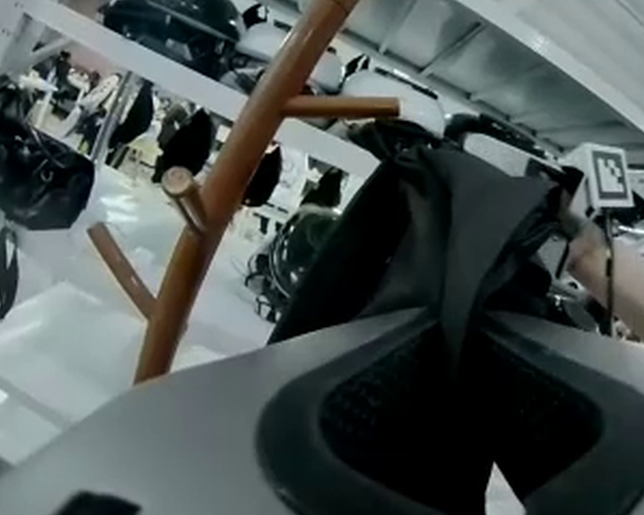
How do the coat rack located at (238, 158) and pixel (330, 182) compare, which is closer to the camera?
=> the coat rack located at (238, 158)
